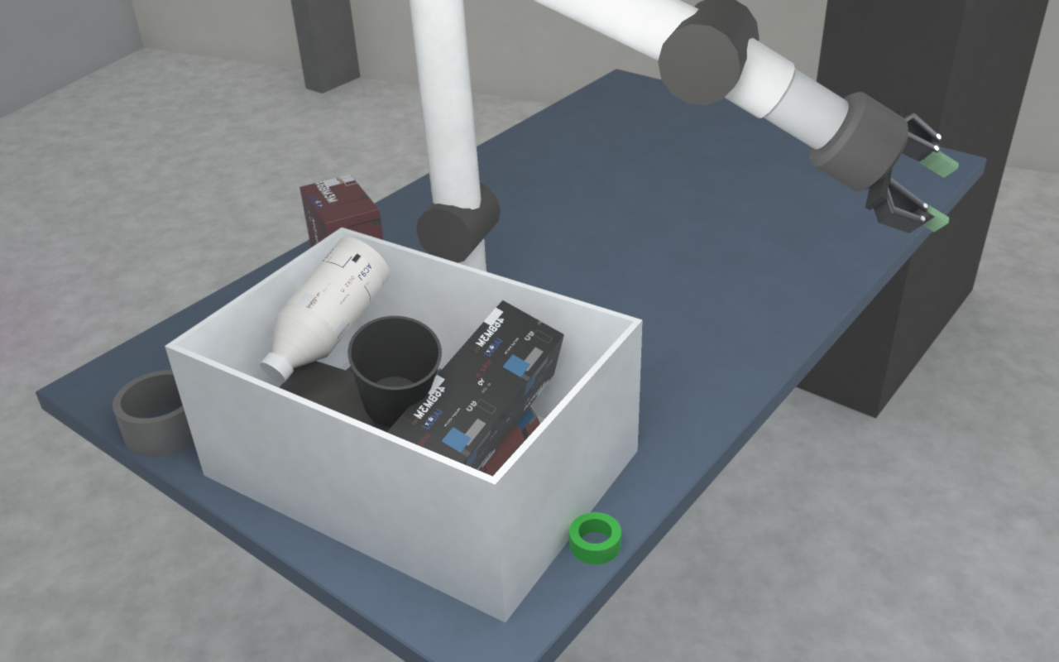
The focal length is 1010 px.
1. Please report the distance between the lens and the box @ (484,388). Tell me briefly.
Estimated at 0.94 meters.
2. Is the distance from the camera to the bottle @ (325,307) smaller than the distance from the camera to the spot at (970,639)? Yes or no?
Yes
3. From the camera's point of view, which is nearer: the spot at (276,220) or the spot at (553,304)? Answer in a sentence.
The spot at (553,304) is nearer the lens.
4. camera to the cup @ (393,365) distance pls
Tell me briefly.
Roughly 0.97 meters from the viewpoint.
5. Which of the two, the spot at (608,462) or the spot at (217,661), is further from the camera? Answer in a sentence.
That would be the spot at (217,661).
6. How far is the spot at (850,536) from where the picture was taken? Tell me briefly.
Looks like 2.03 meters.
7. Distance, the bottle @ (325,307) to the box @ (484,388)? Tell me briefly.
Estimated: 0.19 meters.
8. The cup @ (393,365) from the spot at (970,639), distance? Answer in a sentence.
I get 1.36 meters.
